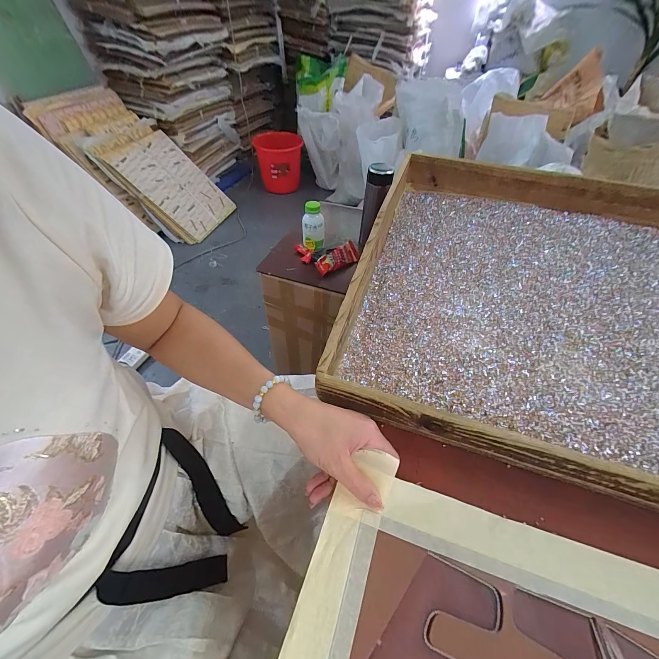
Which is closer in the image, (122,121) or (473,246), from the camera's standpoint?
(473,246)

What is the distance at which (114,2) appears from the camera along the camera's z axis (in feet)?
4.114

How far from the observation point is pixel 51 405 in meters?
0.190

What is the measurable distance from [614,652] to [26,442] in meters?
0.448

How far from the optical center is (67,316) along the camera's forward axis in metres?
0.193

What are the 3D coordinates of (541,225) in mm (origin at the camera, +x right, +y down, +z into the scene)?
(423, -207, 604)

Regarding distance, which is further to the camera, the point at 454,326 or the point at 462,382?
the point at 454,326

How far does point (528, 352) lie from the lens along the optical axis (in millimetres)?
411

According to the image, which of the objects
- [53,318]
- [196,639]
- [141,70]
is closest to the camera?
[53,318]

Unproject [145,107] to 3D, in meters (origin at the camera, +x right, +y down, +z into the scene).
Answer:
(-0.998, -1.206, 1.646)

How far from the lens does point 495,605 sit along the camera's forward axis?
25.4 centimetres

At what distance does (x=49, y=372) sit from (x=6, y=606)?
0.149m

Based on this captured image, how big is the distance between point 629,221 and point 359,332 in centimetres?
63.5

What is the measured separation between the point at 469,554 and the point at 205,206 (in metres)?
1.993

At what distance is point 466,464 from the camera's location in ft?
1.077

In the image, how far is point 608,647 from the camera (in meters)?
0.238

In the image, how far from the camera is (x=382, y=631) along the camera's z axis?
24.3 centimetres

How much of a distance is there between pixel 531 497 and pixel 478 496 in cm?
5.4

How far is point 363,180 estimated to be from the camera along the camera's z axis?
1.951m

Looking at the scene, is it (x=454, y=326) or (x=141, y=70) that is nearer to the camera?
(x=454, y=326)

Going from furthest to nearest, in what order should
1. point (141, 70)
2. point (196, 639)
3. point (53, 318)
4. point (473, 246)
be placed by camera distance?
point (141, 70)
point (473, 246)
point (196, 639)
point (53, 318)

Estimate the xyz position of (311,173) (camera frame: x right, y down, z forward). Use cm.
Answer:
(-13.4, -116.1, 225.2)

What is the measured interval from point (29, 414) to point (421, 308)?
435 millimetres
